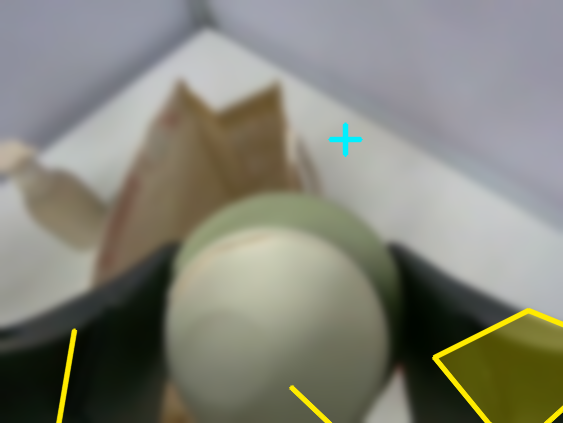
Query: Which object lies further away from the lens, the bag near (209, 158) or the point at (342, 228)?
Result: The bag near (209, 158).
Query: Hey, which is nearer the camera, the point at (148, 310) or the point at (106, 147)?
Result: The point at (148, 310).
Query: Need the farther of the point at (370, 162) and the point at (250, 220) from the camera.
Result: The point at (370, 162).
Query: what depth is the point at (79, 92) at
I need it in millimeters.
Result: About 802 mm.
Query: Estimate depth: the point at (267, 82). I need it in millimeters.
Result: About 831 mm.
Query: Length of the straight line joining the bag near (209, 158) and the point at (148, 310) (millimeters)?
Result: About 431 mm.
